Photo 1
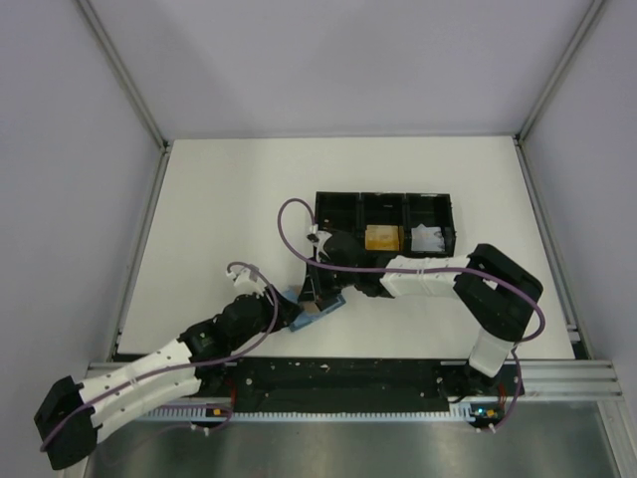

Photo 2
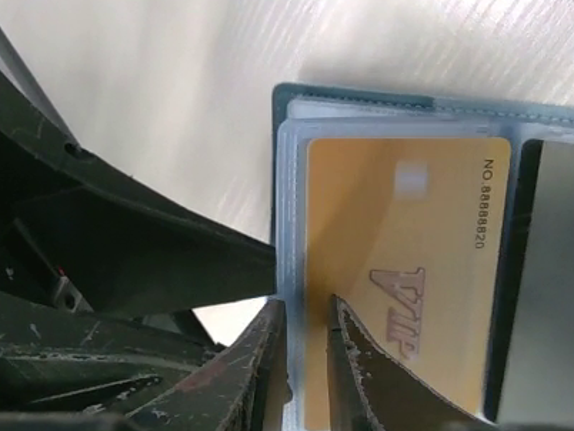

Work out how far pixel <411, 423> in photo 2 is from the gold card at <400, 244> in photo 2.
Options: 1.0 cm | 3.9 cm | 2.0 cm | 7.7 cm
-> 7.7 cm
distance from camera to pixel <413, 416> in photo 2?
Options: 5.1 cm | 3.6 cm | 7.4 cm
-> 7.4 cm
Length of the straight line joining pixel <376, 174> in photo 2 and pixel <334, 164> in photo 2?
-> 1.1 cm.
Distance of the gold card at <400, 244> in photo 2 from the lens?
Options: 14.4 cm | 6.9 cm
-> 14.4 cm
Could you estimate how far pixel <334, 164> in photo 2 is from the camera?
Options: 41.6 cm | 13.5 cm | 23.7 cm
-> 13.5 cm
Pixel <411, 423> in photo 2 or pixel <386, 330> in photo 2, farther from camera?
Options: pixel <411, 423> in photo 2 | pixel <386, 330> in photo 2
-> pixel <386, 330> in photo 2
